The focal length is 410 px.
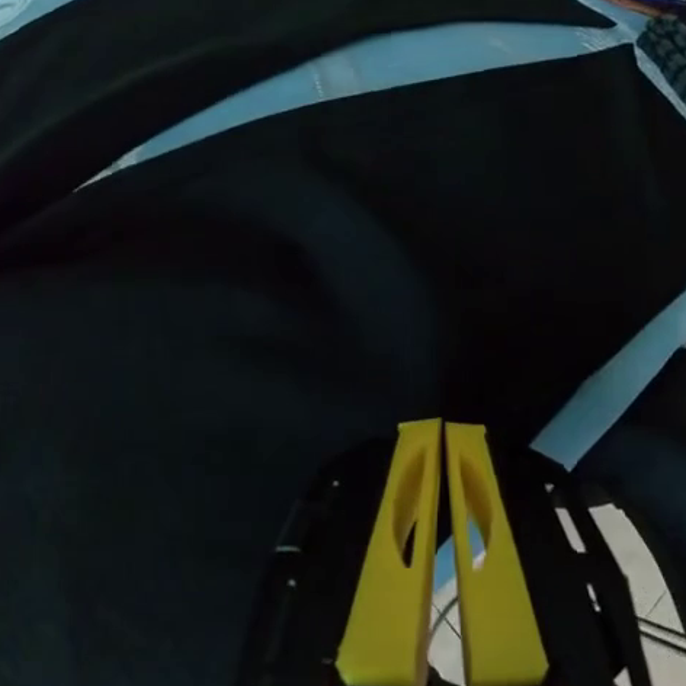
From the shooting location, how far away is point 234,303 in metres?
0.26

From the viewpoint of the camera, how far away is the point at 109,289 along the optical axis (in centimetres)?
25.4

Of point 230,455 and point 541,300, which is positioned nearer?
point 230,455

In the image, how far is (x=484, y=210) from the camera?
32.4 cm

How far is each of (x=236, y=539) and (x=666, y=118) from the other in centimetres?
76.7

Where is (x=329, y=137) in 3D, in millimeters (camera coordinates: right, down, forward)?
(-18, -169, 327)

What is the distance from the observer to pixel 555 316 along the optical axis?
0.30 metres

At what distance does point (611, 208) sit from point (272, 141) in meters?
0.33

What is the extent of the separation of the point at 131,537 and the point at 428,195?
31.2 cm

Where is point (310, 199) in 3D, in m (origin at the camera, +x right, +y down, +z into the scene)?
(-0.026, -0.104, 0.299)

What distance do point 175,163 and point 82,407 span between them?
186 millimetres

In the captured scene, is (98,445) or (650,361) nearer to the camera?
(98,445)

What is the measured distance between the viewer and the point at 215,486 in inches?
8.71

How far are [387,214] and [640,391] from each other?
0.887 feet

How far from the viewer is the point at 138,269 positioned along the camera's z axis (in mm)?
262

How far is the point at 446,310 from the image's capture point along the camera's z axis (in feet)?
0.94

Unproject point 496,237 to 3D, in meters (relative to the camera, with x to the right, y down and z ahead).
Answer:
(0.119, -0.089, 0.316)

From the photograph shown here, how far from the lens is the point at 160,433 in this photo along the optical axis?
0.747ft

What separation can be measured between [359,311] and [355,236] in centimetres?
5.8

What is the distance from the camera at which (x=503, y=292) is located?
298 mm
